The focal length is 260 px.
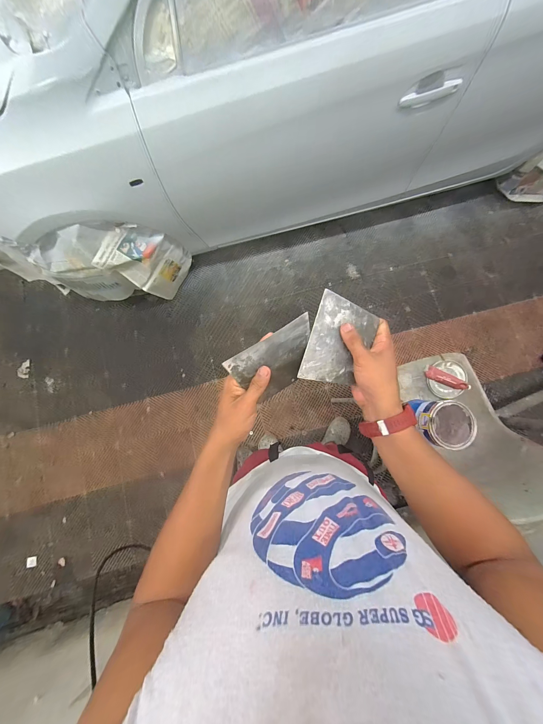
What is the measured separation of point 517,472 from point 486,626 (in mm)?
867

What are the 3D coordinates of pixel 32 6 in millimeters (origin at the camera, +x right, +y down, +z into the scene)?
(-630, -935, 698)

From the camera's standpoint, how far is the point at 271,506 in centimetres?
36.0

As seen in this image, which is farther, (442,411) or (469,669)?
(442,411)

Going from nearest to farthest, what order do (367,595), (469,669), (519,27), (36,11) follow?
(469,669) < (367,595) < (36,11) < (519,27)

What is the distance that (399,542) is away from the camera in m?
0.276

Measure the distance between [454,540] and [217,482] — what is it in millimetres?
316

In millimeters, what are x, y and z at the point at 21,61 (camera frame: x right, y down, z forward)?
(-684, -823, 725)

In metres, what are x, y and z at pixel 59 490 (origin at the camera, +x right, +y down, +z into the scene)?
(-1.127, 0.682, 1.406)

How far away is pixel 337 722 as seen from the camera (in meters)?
0.152

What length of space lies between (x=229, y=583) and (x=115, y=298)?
4.878 ft

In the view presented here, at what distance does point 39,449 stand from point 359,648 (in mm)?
1814

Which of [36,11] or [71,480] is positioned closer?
[36,11]

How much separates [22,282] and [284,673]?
7.169ft

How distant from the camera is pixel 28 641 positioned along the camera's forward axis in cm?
120.0

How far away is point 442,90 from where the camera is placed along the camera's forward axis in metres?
0.902

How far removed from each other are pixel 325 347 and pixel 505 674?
337 mm

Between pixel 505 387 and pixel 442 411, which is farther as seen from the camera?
pixel 505 387

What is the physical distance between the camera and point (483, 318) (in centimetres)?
156.9

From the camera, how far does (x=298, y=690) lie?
6.56 inches

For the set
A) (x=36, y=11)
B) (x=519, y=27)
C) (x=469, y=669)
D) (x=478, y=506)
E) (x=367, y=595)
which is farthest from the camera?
(x=519, y=27)

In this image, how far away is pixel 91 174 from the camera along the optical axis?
3.123ft

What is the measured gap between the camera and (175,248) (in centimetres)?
133.9
